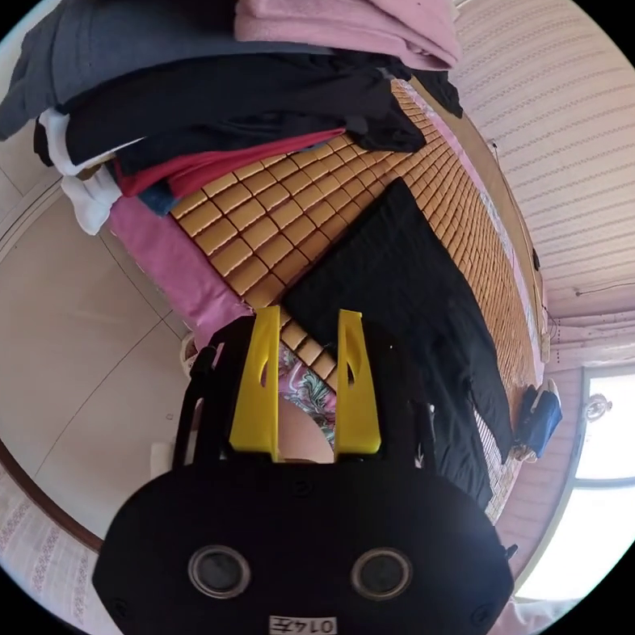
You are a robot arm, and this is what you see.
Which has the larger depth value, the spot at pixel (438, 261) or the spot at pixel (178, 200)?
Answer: The spot at pixel (438, 261).
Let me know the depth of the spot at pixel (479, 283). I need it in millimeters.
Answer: About 571 mm.
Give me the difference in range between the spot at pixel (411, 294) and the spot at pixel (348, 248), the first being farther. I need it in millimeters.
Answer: About 64 mm.
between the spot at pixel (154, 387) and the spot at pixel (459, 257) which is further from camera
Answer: The spot at pixel (154, 387).
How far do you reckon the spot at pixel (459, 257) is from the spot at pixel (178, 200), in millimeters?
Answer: About 600 mm.
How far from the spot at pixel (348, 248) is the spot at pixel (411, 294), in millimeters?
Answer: About 145 mm.
